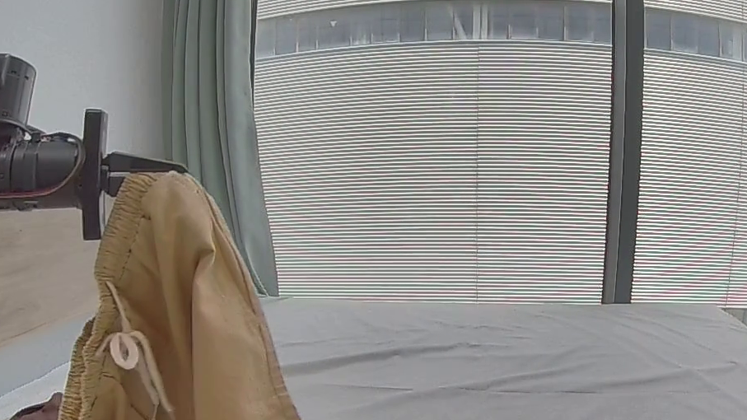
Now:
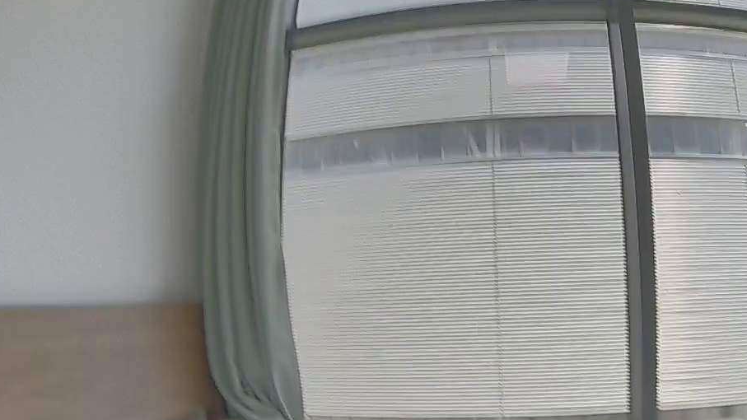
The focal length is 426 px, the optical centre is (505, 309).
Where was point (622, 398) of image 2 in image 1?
[596, 290]
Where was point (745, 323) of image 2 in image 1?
[724, 221]
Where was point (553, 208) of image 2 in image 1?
[539, 88]
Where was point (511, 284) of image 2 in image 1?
[491, 162]
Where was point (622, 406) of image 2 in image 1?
[595, 298]
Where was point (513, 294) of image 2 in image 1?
[493, 172]
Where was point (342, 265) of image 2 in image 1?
[319, 137]
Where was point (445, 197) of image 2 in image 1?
[428, 69]
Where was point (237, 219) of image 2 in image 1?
[211, 90]
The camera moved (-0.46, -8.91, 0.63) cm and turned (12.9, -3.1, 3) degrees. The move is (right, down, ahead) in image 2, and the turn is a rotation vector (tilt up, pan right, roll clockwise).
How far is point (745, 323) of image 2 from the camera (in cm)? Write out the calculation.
Same point in image 1: (724, 221)
Lens distortion: too large to triangulate
Depth by eye: about 144.1 cm
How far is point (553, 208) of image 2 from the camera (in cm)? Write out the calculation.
Same point in image 1: (539, 88)
Lens distortion: too large to triangulate
Depth by eye: about 156.6 cm
